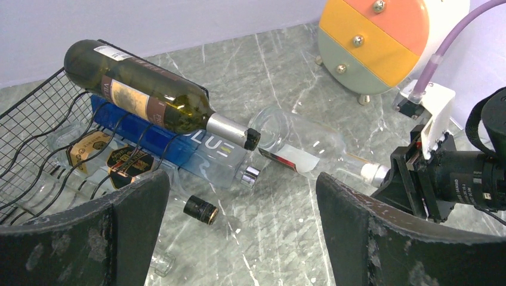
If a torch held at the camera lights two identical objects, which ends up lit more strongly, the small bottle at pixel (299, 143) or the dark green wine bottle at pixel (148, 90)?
The dark green wine bottle
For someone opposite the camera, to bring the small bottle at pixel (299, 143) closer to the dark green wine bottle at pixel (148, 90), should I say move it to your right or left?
Right
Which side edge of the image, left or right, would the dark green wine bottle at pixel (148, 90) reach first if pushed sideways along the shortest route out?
Left
